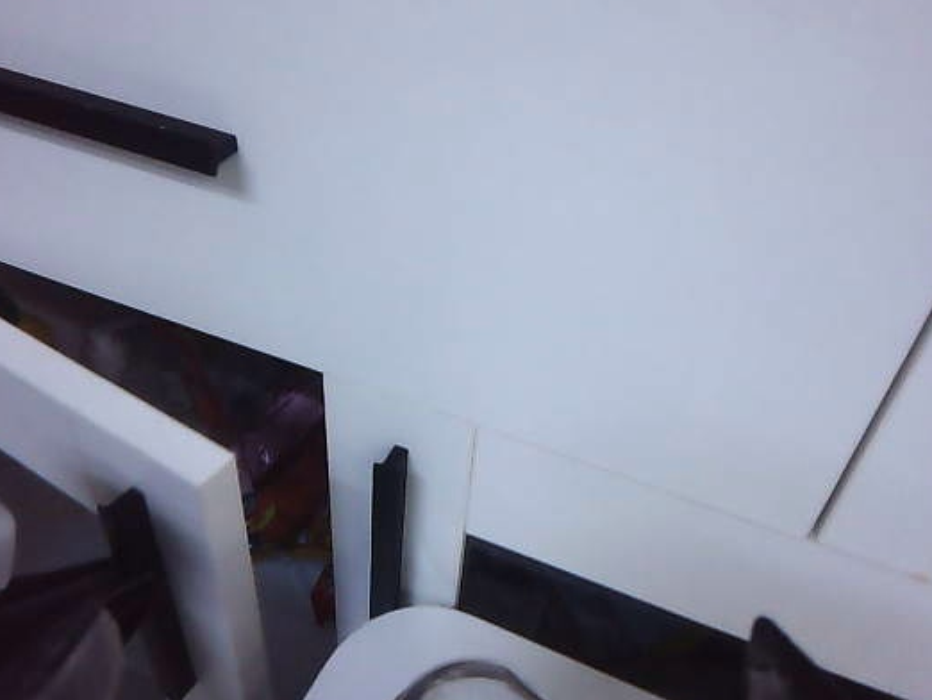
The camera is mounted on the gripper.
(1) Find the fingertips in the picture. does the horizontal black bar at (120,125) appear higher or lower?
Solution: Higher.
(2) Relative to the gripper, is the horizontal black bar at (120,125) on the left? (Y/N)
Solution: Y
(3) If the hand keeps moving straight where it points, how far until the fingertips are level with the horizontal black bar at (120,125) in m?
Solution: Roughly 0.200 meters.
